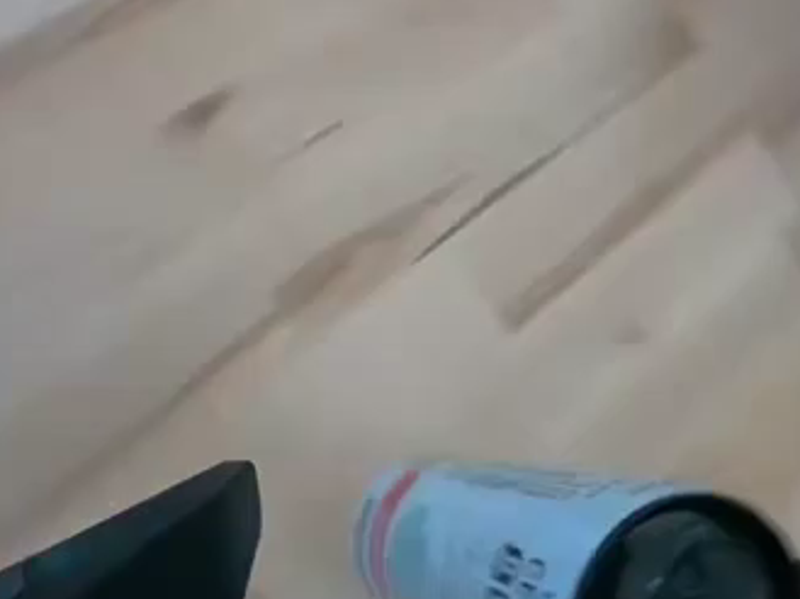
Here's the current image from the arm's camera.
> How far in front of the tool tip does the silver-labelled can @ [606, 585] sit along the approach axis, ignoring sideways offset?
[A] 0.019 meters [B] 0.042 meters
A
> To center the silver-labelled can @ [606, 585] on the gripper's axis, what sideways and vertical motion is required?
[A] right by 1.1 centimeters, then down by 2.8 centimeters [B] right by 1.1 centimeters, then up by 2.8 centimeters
A
